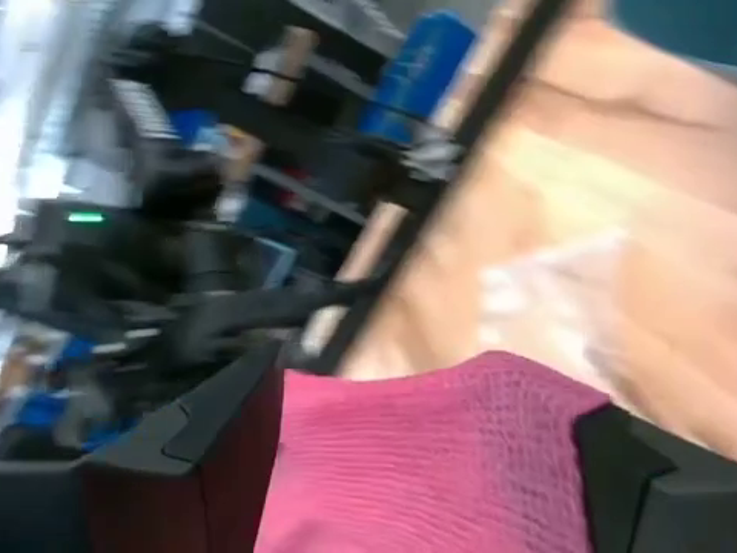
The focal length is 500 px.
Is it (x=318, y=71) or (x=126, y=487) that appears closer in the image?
(x=126, y=487)

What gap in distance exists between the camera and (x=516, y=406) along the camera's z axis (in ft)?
0.304

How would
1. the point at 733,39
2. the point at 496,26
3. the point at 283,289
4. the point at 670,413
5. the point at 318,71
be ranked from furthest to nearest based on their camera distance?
the point at 318,71 → the point at 496,26 → the point at 733,39 → the point at 670,413 → the point at 283,289

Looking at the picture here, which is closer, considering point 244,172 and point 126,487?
point 126,487

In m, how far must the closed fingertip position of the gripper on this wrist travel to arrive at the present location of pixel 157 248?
0.235

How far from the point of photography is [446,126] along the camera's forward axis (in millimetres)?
718

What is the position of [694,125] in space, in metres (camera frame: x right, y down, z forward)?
(0.234, -0.109, 0.369)

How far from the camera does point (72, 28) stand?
147.09 inches

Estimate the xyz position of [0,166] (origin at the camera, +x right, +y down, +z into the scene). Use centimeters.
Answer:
(-301.5, -90.0, 388.9)

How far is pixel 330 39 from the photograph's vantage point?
337.6cm

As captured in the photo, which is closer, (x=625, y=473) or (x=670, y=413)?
(x=625, y=473)

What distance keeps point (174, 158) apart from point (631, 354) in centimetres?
35.2

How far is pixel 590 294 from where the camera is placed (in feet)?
1.288

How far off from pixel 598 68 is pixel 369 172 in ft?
0.861

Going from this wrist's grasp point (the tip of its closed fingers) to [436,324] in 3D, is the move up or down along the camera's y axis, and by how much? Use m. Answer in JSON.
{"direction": "down", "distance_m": 0.035}

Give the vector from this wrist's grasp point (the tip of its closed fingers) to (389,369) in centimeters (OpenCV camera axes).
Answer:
(2.0, 9.6, 50.9)

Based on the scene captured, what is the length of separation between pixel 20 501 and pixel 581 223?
450 mm

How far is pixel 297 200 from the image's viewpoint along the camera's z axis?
2685mm

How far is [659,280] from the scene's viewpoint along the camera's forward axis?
0.345 metres

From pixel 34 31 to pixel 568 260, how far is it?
4595 mm

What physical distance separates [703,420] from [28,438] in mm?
836

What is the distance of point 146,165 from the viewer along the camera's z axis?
0.358 metres

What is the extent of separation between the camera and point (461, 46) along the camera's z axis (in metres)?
2.018

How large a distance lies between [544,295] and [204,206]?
0.947ft

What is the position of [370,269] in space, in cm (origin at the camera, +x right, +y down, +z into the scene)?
(0.2, -1.0, 73.5)

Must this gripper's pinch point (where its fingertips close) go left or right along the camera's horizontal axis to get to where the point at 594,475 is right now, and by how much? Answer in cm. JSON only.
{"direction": "right", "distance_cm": 2.7}

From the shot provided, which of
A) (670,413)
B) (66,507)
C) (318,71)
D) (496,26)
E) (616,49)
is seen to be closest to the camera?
(66,507)
